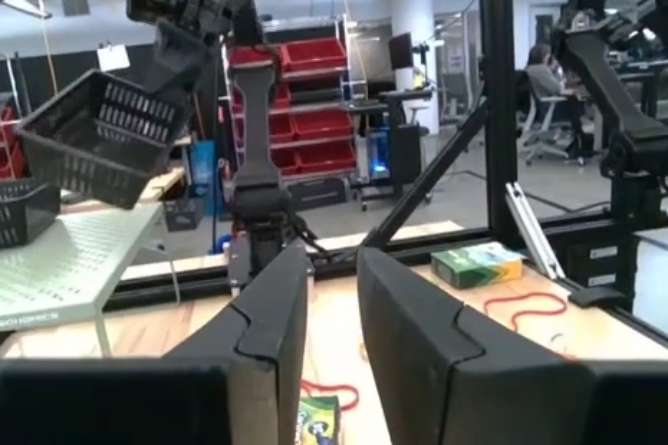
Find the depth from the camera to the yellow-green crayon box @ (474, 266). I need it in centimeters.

61.0 centimeters from the camera.

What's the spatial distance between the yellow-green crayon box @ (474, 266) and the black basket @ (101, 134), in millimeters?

I get 485 millimeters.

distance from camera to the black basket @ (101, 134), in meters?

0.494 meters, roughly.

